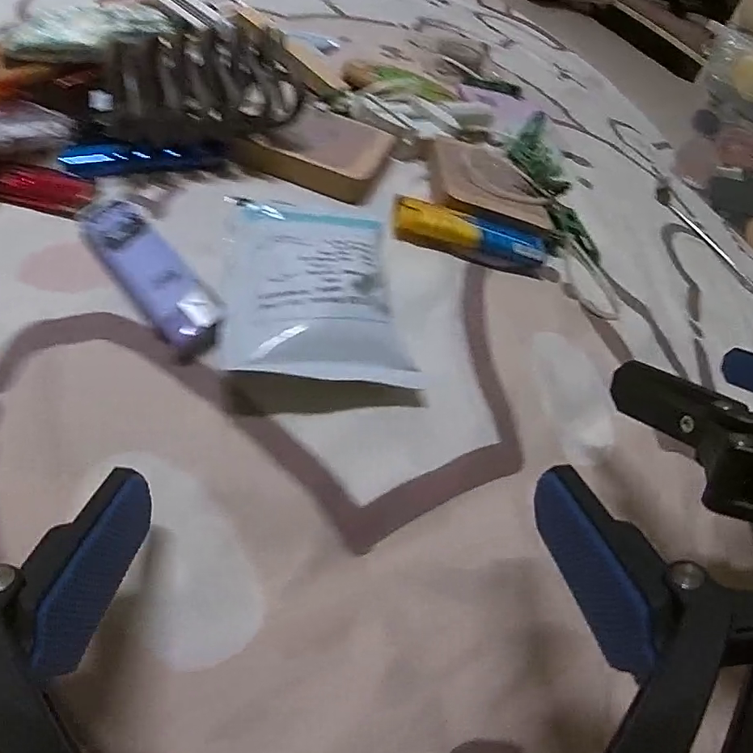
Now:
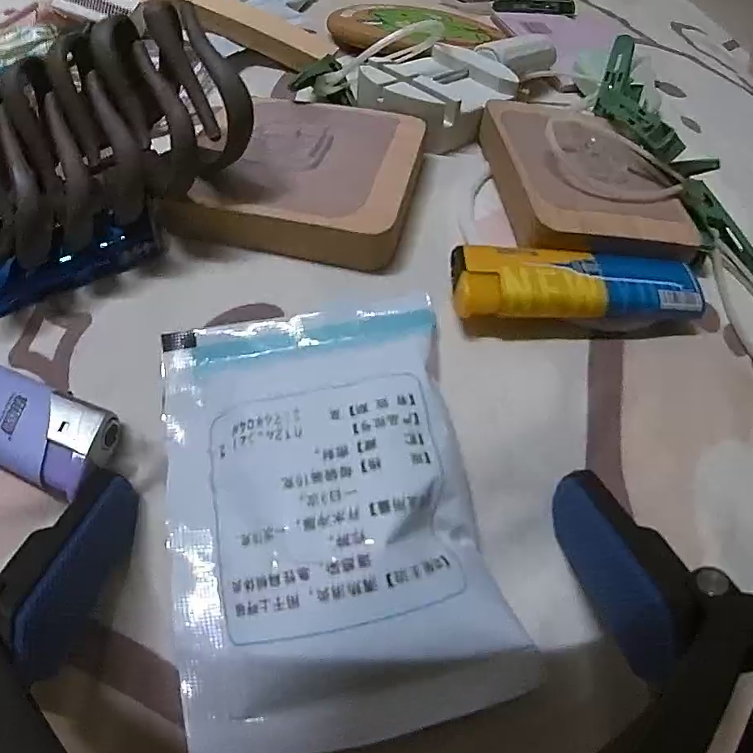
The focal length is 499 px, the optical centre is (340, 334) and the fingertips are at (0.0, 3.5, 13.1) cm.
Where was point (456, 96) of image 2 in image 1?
[417, 127]
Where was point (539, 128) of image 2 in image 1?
[460, 151]
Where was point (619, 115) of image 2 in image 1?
[520, 158]
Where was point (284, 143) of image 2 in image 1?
[310, 127]
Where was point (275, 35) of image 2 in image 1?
[309, 66]
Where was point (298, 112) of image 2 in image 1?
[319, 114]
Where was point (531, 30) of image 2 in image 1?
[482, 100]
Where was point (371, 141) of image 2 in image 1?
[360, 139]
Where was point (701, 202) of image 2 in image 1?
[564, 216]
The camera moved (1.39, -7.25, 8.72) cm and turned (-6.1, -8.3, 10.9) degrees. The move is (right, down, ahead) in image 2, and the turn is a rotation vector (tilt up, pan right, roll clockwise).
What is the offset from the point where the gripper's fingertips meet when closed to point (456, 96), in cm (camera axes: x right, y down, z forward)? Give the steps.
In image 1: (417, 127)
Lens distortion: large, but it has little effect on this depth
With the camera's turn undone = (417, 127) rotated by (6.1, 8.3, -10.9) degrees = (449, 35)
Shift in y = 35 - 96 = -61 px
Pixels from centre = 35 - 334 = -299 px
Depth = (focal length * move down - pixels from centre * move ahead) / shift = (499 * (-7.25) - (-299) * 8.72) / (-61) = (-3617.75 - (-2607.28)) / (-61) = -1010.47 / (-61) = 16.6 cm
Right of the camera ~ 4.3 cm
Down from the camera ~ -8.8 cm
Offset = (right, down, depth) - fingertips = (4.3, -8.8, 16.6) - (0.0, 3.5, 13.1) = (4.3, -12.3, 3.5) cm
Would the fingertips close on that exact spot? no
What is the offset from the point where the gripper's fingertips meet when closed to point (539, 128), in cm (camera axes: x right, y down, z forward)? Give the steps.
In image 1: (460, 151)
Lens distortion: large, but it has little effect on this depth
With the camera's turn undone = (460, 151) rotated by (6.1, 8.3, -10.9) degrees = (501, 50)
Shift in y = 50 - 128 = -78 px
Pixels from centre = 50 - 334 = -284 px
Depth = (focal length * move down - pixels from centre * move ahead) / shift = (499 * (-7.25) - (-284) * 8.72) / (-78) = (-3617.75 - (-2476.48)) / (-78) = -1141.27 / (-78) = 14.6 cm
Right of the camera ~ 6.7 cm
Down from the camera ~ -6.9 cm
Offset = (right, down, depth) - fingertips = (6.7, -6.9, 14.6) - (0.0, 3.5, 13.1) = (6.7, -10.4, 1.5) cm
Would the fingertips close on that exact spot? no
